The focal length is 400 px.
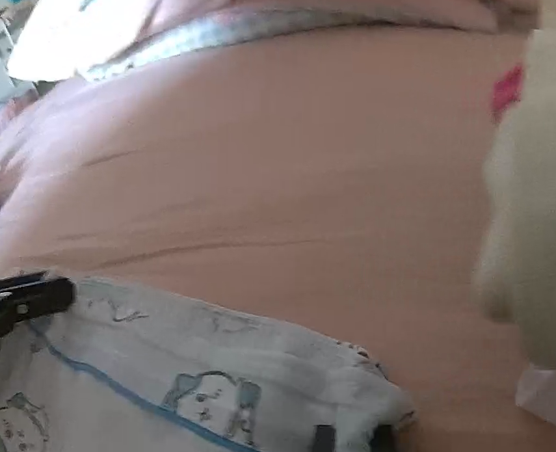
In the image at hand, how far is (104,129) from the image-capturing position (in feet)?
1.649

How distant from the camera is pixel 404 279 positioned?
0.171m

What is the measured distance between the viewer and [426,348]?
142 millimetres

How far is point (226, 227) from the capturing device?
0.782 ft

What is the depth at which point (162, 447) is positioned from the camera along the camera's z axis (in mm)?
135

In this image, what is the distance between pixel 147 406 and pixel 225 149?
0.214m

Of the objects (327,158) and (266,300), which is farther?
(327,158)

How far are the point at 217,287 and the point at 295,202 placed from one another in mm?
69

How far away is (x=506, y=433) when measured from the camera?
0.349ft

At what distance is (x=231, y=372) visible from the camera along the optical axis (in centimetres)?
14.6

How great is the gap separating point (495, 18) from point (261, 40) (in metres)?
0.341

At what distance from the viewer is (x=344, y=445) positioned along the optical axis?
10.8cm

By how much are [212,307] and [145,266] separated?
0.262 feet

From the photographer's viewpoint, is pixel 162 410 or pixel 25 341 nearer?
pixel 162 410

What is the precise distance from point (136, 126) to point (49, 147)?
9.45 inches

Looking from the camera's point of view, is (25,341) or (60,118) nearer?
(25,341)

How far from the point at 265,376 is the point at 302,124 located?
0.730 feet

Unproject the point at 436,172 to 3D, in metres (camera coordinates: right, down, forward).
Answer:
(0.090, -0.034, 0.224)

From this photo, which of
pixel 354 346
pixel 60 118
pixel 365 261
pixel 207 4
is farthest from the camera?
pixel 60 118

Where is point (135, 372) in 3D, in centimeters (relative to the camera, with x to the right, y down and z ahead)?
(-6.6, 6.1, 16.4)

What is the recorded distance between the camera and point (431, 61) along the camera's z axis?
1.213 ft

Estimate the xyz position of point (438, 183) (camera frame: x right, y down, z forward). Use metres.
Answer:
(0.089, -0.027, 0.216)

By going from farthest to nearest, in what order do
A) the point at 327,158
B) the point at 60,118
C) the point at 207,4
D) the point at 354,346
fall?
the point at 60,118 > the point at 207,4 > the point at 327,158 > the point at 354,346
